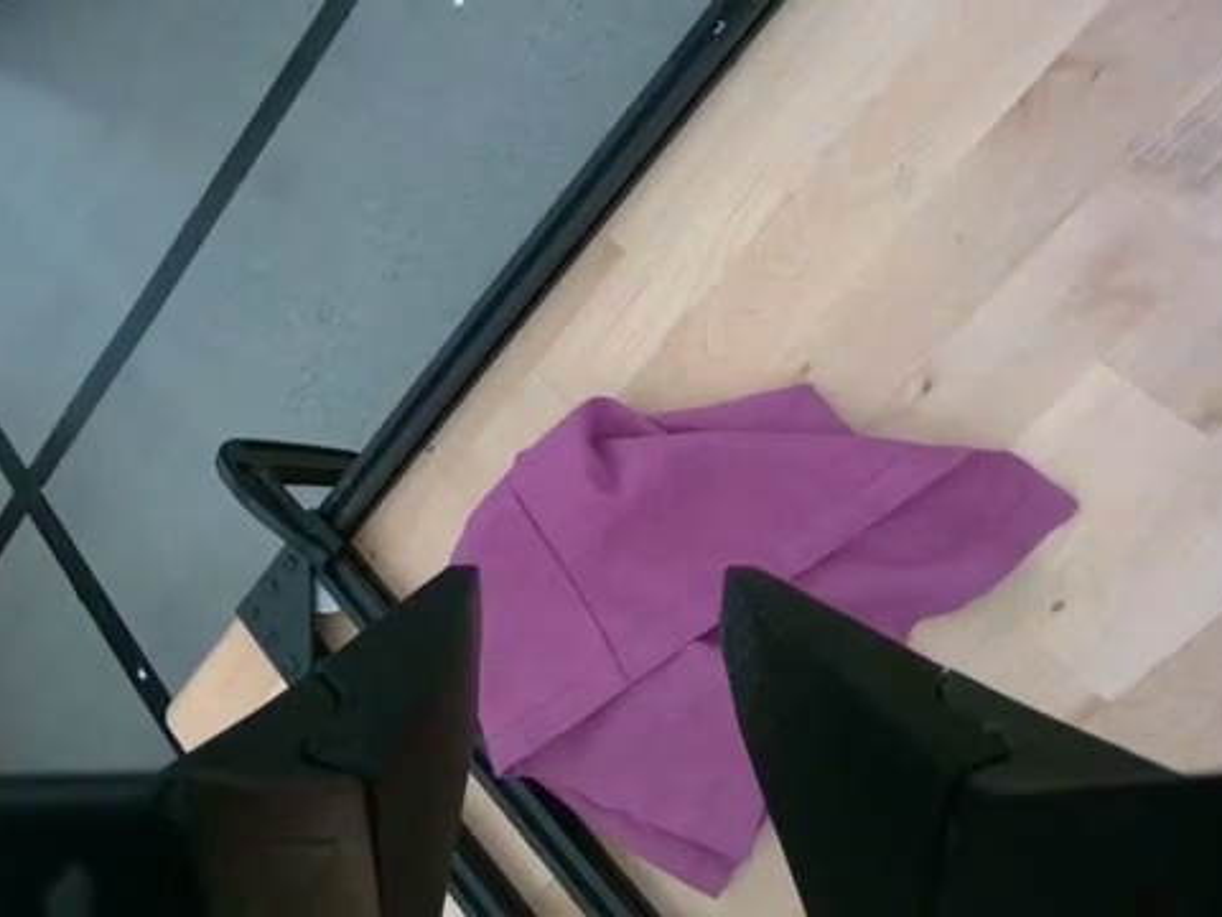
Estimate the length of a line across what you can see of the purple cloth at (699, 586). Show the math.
True span ≈ 21.8 cm
Opposite edges: (525, 776), (846, 428)
Apparent span = sqrt((846 - 525)^2 + (776 - 428)^2) = 473 px
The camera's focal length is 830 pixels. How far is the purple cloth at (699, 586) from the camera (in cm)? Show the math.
Distance from the camera = focal length * true span / apparent span = 830 * 21.8 / 473 = 38.3 cm
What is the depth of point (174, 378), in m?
1.715
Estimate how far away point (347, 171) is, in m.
1.535
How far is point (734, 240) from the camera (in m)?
0.386
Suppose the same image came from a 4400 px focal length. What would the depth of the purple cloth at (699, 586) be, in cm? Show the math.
Distance from the camera = focal length * true span / apparent span = 4400 * 21.8 / 473 = 202.8 cm
